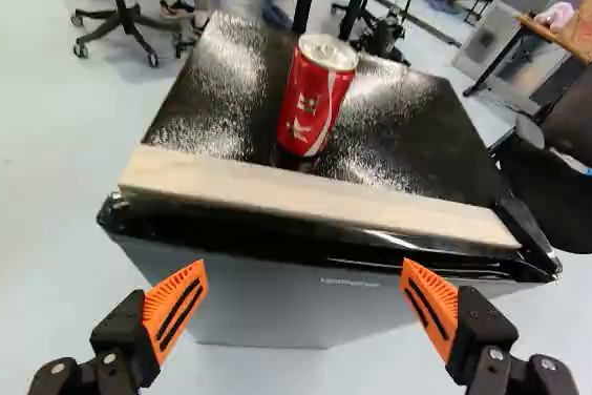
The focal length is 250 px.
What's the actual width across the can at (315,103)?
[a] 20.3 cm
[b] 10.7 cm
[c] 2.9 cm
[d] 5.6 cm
d
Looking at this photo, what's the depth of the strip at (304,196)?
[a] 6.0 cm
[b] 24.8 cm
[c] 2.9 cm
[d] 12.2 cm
b
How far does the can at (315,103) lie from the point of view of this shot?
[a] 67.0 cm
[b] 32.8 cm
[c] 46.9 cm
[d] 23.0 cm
d
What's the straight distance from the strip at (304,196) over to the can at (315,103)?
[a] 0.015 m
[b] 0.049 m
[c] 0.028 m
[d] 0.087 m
d
